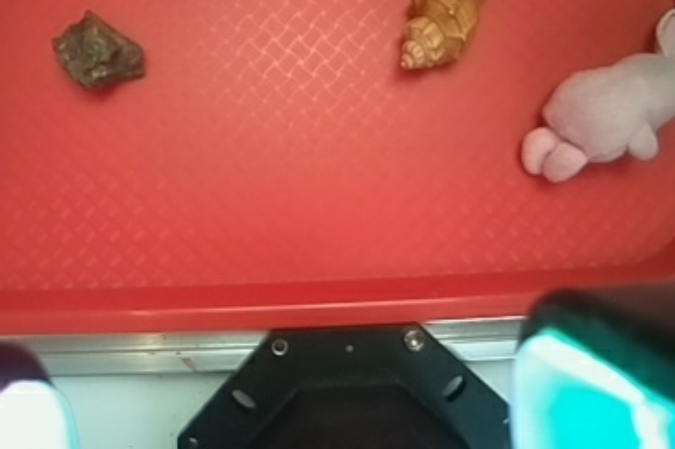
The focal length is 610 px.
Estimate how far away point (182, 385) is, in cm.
28.2
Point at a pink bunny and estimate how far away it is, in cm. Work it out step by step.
Pixel: (620, 102)
Opposite edges: (587, 71), (657, 134)
Apparent size = √((657 - 587)² + (134 - 71)²) = 94 px
True size ≈ 4.1 cm
Depth = focal length · true size / apparent size = 610 · 4.1 / 94 = 26.6 cm
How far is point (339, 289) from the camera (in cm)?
27.8
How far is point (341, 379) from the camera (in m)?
0.26
